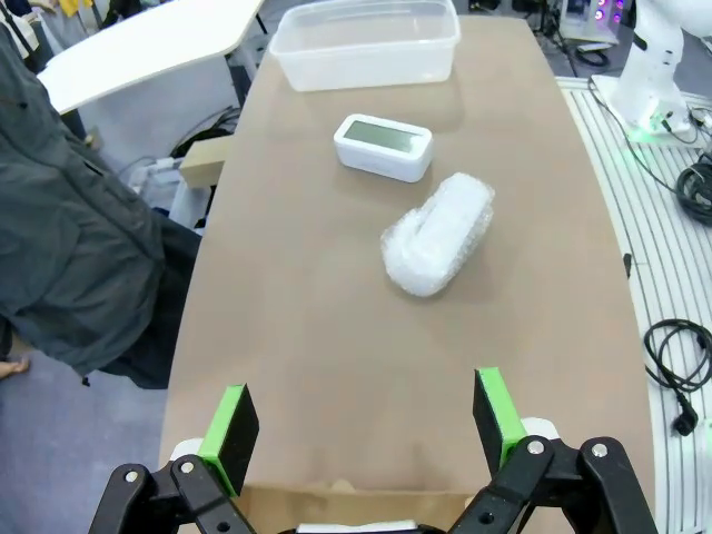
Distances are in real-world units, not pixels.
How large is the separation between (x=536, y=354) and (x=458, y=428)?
0.410 feet

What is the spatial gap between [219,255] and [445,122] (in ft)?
1.340

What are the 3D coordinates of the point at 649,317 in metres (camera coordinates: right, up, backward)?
(0.485, -0.074, -0.550)

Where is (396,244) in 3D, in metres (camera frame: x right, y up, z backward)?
(0.040, 0.031, -0.427)

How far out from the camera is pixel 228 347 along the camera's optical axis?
48.9 cm

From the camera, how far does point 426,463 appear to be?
1.297 ft

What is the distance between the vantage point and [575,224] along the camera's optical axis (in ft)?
1.636

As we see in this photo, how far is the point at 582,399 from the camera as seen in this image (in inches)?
15.61

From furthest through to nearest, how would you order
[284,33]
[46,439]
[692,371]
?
1. [46,439]
2. [284,33]
3. [692,371]

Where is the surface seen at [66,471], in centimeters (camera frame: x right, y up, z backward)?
(-131.1, -88.7, -131.1)

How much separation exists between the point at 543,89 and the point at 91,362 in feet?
3.080

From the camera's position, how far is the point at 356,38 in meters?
0.757

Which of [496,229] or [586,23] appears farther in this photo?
[586,23]

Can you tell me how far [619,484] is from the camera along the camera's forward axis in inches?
2.83

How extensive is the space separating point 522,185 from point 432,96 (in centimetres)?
23.8

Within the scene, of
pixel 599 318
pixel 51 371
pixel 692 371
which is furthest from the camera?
pixel 51 371

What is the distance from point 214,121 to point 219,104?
0.168m

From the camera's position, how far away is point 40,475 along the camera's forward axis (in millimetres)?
1303

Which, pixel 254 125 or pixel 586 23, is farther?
pixel 586 23

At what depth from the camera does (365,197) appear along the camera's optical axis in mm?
565

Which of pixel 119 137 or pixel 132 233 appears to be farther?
pixel 119 137

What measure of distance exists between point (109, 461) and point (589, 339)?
172.7 cm

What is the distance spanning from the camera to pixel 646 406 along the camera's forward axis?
1.228 ft
